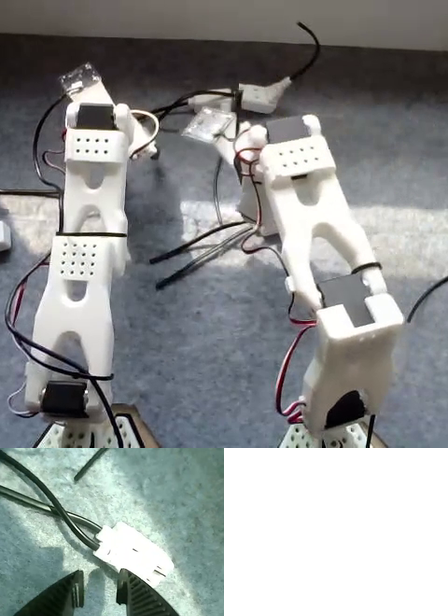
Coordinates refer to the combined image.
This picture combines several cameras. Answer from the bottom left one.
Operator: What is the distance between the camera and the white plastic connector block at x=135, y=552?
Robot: approx. 16.1 cm
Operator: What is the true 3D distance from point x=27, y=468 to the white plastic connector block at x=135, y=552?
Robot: approx. 9.3 cm
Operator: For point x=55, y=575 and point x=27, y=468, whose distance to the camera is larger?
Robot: point x=55, y=575
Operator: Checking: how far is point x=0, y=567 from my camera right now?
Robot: approx. 17.2 cm
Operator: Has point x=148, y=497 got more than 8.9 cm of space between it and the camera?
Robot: yes
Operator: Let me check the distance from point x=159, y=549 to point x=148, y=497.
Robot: approx. 4.0 cm
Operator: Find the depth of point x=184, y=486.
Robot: approx. 16.3 cm
